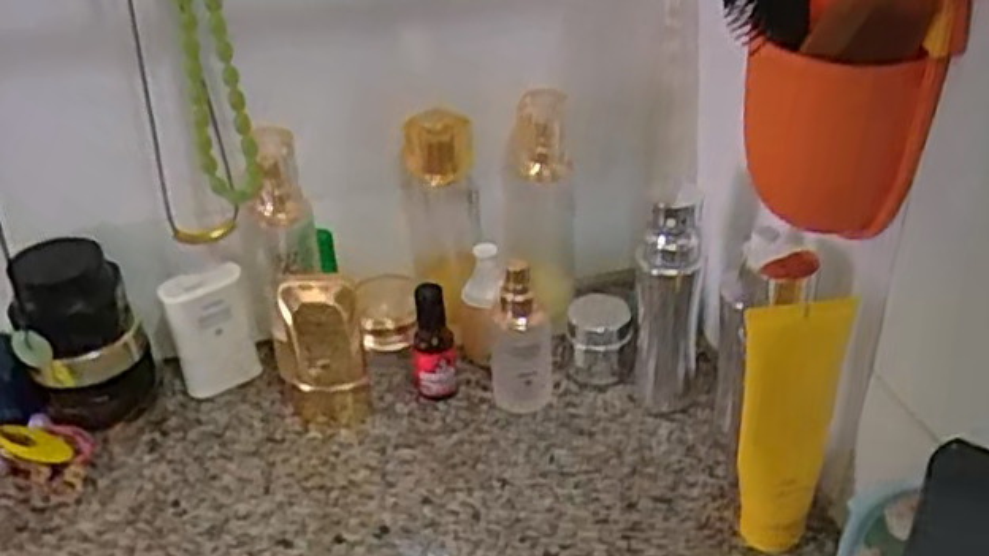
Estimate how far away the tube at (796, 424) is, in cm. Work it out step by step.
Endpoints: (800, 302), (786, 550)
Physical size ≈ 14.2 cm
Size in pixels = √((800 - 786)² + (550 - 302)²) = 248 px
Focal length ≈ 1040 px
Depth = focal length · physical size / size in pixels = 1040 · 14.2 / 248 = 59.5 cm
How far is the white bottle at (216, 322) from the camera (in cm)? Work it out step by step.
Endpoints: (195, 271), (232, 389)
Physical size ≈ 8.7 cm
Size in pixels = √((232 - 195)² + (389 - 271)²) = 124 px
Depth = focal length · physical size / size in pixels = 1040 · 8.7 / 124 = 73.0 cm
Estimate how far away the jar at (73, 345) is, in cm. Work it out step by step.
Endpoints: (36, 243), (111, 426)
Physical size ≈ 13.4 cm
Size in pixels = √((111 - 36)² + (426 - 243)²) = 198 px
Depth = focal length · physical size / size in pixels = 1040 · 13.4 / 198 = 70.4 cm
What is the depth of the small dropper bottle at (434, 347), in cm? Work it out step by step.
Endpoints: (434, 282), (434, 400)
Physical size ≈ 8.2 cm
Size in pixels = 400 - 282 = 118 px
Depth = focal length · physical size / size in pixels = 1040 · 8.2 / 118 = 72.3 cm
